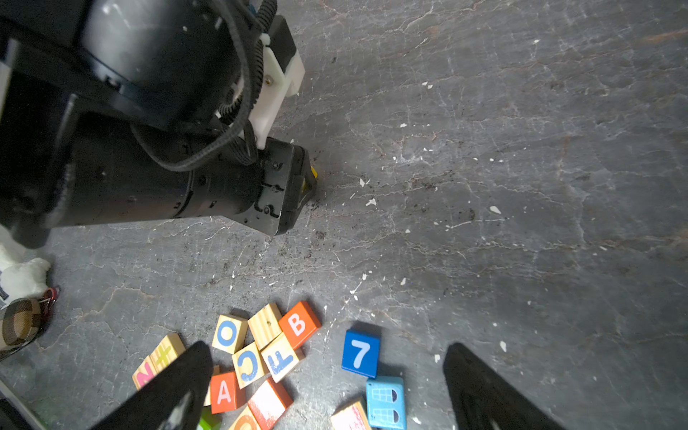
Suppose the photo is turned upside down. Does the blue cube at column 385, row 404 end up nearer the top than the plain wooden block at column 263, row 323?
yes
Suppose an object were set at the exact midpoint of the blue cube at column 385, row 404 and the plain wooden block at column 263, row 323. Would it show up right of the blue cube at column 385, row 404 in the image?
no
